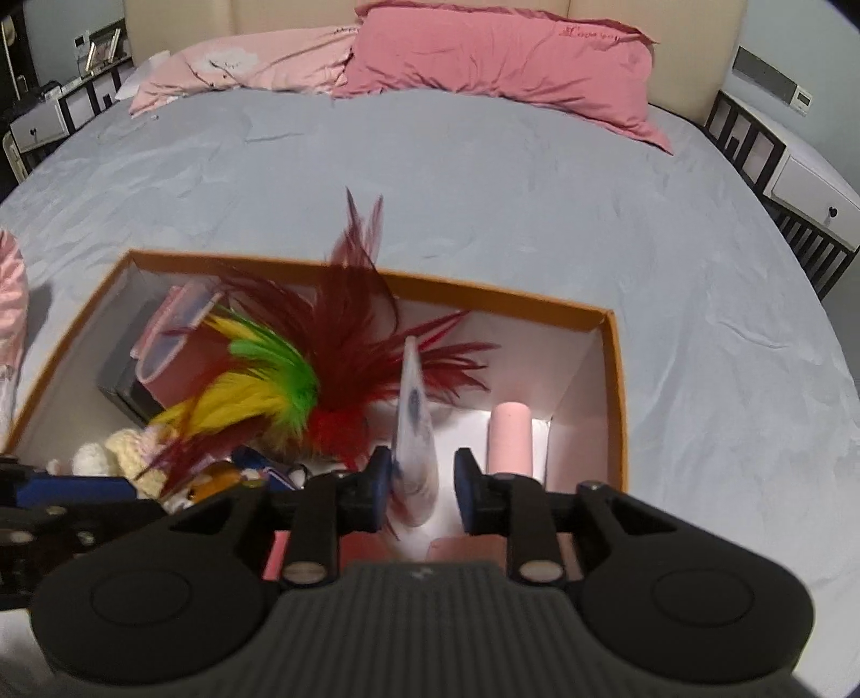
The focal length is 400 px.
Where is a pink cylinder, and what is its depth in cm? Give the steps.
Pixel: (509, 442)
Opposite edges: (488, 438), (532, 439)
Size in pixels = sqrt((532 - 488)^2 + (439 - 438)^2) = 44 px
True size ≈ 2.8 cm
Distance = focal length * true size / size in pixels = 400 * 2.8 / 44 = 25.5 cm
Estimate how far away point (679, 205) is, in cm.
47.9
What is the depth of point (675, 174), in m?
0.545
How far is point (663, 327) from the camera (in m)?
0.337
